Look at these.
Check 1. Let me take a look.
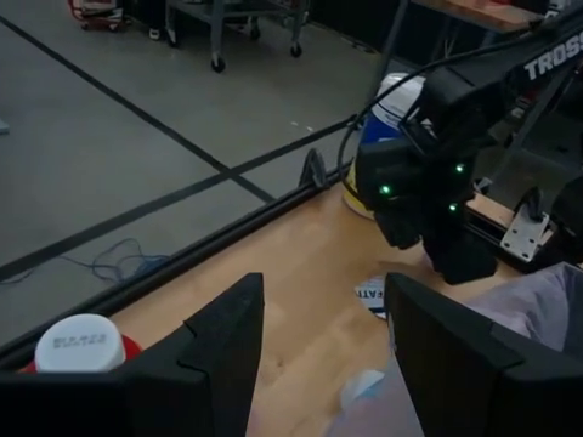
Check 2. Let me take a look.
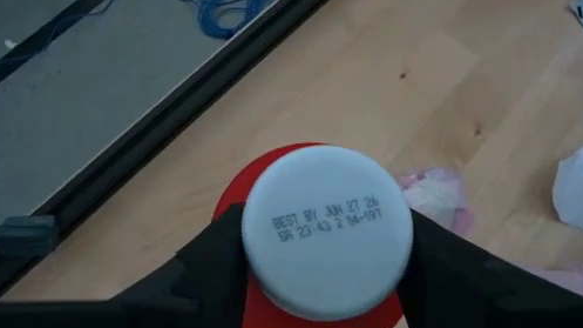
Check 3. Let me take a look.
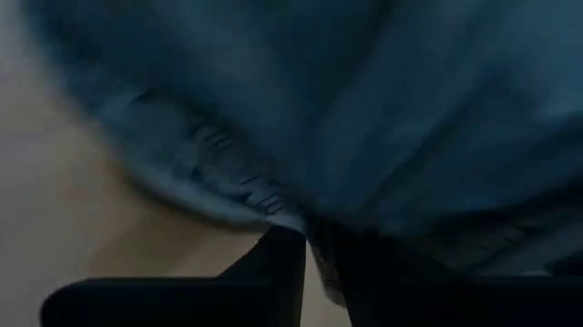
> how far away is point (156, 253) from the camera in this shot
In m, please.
0.22 metres.
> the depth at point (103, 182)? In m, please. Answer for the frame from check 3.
0.21 metres.
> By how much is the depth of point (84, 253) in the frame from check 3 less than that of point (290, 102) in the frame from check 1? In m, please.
2.98 metres.
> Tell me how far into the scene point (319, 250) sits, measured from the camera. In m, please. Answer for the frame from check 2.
0.08 metres.
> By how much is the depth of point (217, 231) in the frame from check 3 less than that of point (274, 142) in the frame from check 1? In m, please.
2.38 metres.
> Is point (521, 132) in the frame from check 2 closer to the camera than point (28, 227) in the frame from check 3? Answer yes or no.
No.
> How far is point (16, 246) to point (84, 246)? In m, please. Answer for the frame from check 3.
0.03 metres.
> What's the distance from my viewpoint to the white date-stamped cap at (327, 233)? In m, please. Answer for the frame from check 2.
0.08 metres.
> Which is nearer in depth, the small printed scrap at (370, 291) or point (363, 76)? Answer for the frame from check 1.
The small printed scrap at (370, 291).
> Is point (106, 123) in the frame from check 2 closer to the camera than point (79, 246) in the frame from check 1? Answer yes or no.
Yes.
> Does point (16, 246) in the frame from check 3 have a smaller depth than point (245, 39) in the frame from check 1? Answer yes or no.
Yes.
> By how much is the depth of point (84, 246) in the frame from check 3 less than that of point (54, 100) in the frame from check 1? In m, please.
2.26 metres.
